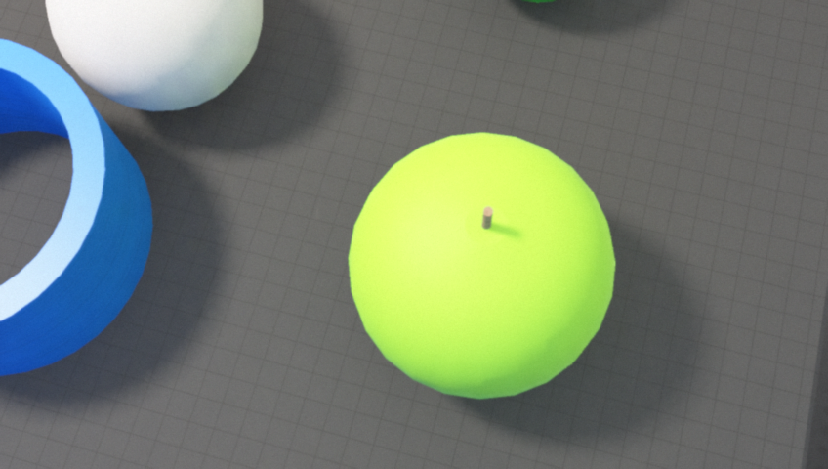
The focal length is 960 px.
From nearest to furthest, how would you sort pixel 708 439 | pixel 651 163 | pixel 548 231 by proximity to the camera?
pixel 548 231 < pixel 708 439 < pixel 651 163

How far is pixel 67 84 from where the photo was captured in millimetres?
281

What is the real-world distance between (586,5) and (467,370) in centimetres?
15.5

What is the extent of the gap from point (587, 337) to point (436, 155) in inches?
2.50

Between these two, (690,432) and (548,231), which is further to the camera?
(690,432)

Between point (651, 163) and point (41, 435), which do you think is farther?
point (651, 163)

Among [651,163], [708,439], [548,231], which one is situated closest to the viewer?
[548,231]

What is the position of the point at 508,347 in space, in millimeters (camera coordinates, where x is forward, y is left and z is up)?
(243, -24, -29)

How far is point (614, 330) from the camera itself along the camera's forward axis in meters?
0.302

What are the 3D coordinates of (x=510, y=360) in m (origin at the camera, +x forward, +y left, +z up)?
(0.246, -0.025, -0.032)

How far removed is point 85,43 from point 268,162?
71 millimetres

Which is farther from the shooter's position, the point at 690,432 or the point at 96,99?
the point at 96,99

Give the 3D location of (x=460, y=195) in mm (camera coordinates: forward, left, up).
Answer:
(245, -12, 10)

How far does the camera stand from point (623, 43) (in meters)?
0.335

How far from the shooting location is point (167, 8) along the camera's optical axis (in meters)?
0.275

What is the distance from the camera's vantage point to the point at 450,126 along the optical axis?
326mm

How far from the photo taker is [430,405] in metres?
0.296

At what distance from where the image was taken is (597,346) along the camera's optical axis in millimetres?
301

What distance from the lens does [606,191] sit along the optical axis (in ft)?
1.040

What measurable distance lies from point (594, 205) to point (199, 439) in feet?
0.456

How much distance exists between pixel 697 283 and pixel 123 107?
0.662ft

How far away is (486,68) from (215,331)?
0.420ft

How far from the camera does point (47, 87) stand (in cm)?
28.1
